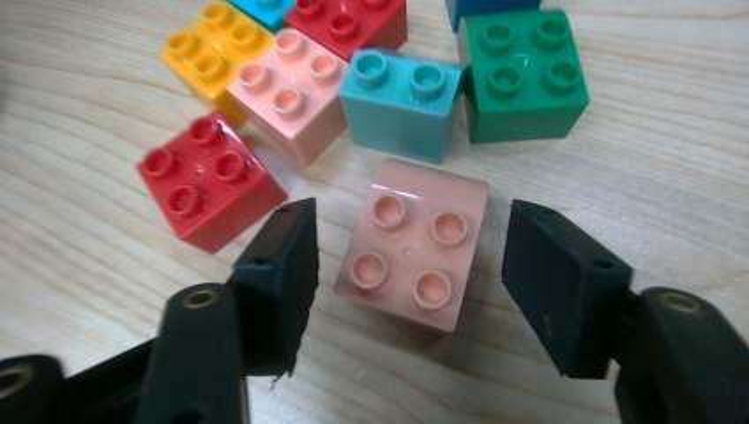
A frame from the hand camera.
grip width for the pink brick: 0.028 m
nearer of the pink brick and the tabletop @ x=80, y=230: The pink brick
